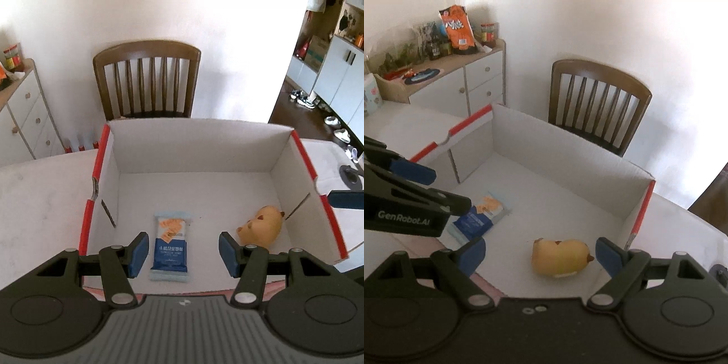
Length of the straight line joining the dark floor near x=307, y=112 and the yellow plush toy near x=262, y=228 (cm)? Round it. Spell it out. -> two hundred thirty-seven centimetres
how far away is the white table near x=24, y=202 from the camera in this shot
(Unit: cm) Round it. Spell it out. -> thirty centimetres
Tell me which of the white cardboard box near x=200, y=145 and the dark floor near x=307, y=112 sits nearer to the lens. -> the white cardboard box
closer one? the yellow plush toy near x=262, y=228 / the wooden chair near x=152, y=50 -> the yellow plush toy
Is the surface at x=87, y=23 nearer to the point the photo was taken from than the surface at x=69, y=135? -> yes
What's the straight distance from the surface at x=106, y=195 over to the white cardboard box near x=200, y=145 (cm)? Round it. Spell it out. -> fifteen centimetres
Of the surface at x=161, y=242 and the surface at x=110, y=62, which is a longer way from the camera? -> the surface at x=110, y=62
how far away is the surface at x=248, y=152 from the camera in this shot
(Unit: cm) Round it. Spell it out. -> thirty-two centimetres
